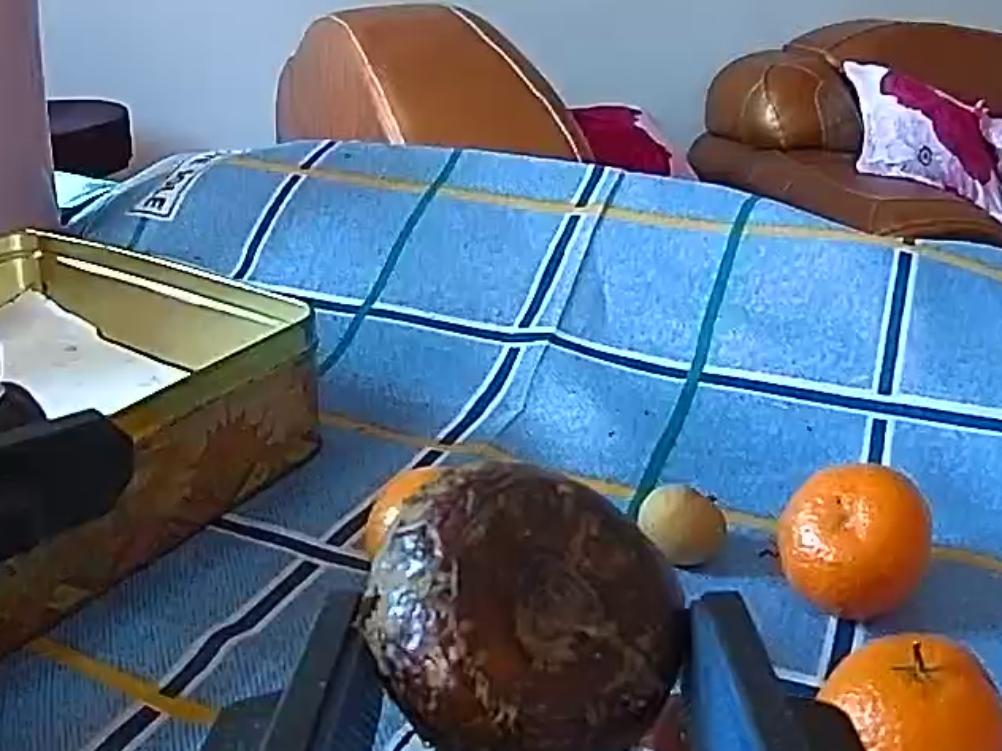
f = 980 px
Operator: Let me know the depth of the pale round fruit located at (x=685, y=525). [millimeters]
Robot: 290
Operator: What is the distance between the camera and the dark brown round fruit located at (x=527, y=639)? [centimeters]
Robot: 10.3
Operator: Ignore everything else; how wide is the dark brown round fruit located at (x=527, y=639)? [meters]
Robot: 0.038
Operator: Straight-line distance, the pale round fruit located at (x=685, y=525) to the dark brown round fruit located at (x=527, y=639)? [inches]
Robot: 7.7
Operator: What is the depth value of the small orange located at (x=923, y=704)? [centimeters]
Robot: 19.2
